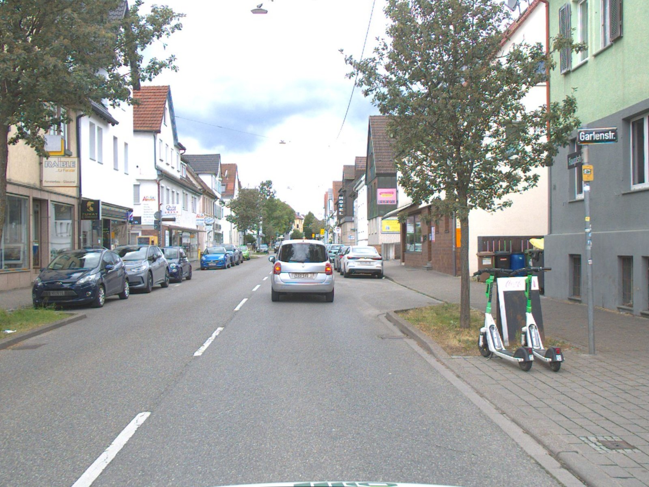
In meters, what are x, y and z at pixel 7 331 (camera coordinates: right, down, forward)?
(-5.70, 1.51, 11.70)

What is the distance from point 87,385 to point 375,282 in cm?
2077

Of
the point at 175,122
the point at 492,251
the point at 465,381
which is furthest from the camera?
the point at 175,122

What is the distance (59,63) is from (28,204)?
1339 cm

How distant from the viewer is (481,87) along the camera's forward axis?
10.9 metres

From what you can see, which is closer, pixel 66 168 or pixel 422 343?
pixel 422 343

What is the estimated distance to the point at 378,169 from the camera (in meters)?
55.0

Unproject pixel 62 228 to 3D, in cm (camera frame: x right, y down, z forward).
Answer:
(-1077, -59, 2674)

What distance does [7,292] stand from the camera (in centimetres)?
2033

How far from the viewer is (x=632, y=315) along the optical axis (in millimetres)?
12931

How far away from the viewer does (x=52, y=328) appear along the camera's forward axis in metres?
12.2

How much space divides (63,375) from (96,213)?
2065cm

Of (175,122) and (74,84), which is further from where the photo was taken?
(175,122)

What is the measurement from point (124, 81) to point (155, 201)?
3155 cm

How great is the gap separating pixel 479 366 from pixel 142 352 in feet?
15.4

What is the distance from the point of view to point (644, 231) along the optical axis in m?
12.6

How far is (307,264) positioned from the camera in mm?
16456

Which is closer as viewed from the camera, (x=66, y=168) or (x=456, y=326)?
(x=456, y=326)

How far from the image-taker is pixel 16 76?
1060 centimetres

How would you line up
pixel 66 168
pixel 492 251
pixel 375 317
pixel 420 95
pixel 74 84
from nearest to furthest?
pixel 74 84, pixel 420 95, pixel 375 317, pixel 66 168, pixel 492 251

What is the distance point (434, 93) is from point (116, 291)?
10.8m

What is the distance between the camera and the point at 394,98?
11749mm

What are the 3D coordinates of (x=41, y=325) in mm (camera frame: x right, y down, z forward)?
(-5362, 1489, 12332)
